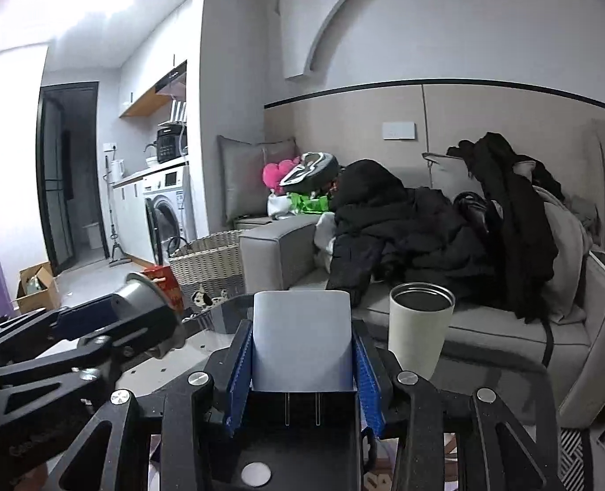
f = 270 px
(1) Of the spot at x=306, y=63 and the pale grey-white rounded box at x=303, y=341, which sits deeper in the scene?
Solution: spot at x=306, y=63
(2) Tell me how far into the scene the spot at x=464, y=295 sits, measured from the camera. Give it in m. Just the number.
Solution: 0.629
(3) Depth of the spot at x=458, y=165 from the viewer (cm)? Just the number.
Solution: 85.9
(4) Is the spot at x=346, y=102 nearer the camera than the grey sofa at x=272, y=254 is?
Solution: No.
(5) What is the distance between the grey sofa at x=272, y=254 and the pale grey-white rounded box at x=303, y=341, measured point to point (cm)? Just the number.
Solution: 75.0
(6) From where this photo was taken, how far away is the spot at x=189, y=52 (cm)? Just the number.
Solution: 118.5
